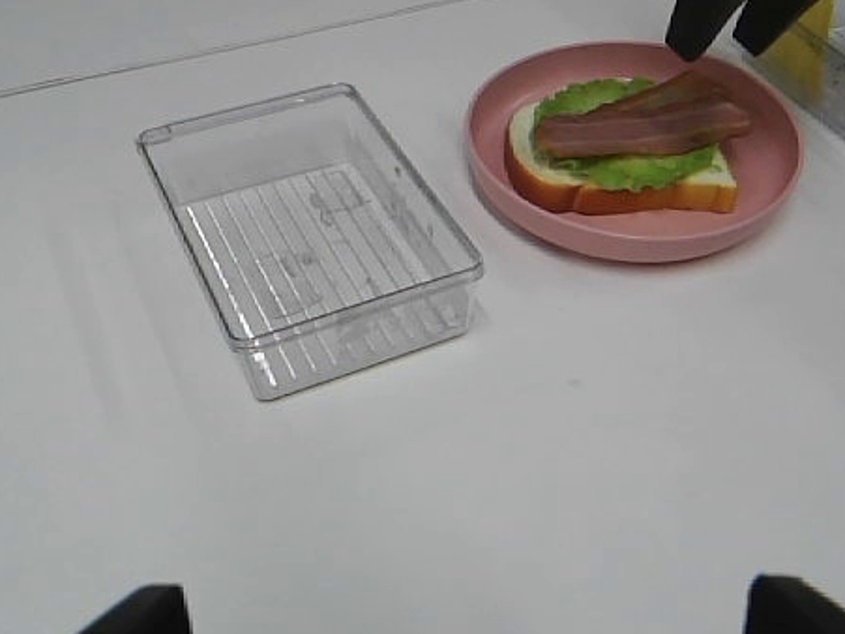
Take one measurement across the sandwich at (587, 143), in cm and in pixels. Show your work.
Physical span ≈ 13.2 cm
Edges: (506, 145), (721, 141)
Span in pixels = √((721 - 506)² + (145 - 141)²) = 215 px
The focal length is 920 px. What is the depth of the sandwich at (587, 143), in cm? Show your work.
Distance from the camera = focal length · physical span / span in pixels = 920 · 13.2 / 215 = 56.5 cm
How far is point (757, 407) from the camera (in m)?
0.47
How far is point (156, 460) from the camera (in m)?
0.44
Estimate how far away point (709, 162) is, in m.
0.56
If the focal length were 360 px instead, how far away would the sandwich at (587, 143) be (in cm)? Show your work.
Distance from the camera = focal length · physical span / span in pixels = 360 · 13.2 / 215 = 22.1 cm
